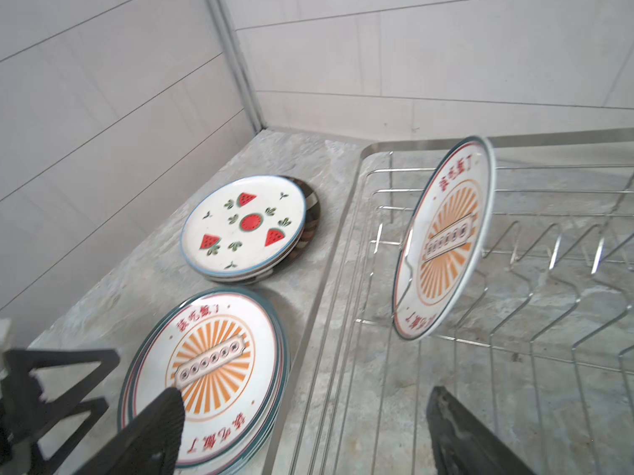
<question>Which half of a non-mirrored copy of this photo contains the part of the dish rack located at (571,346), left or right?</question>
<answer>Right.</answer>
<question>Measuring sideways from the dish rack located at (571,346), which edge of the frame, right or left, could a ruler reach in the shortest distance?</question>
<answer>Right.</answer>
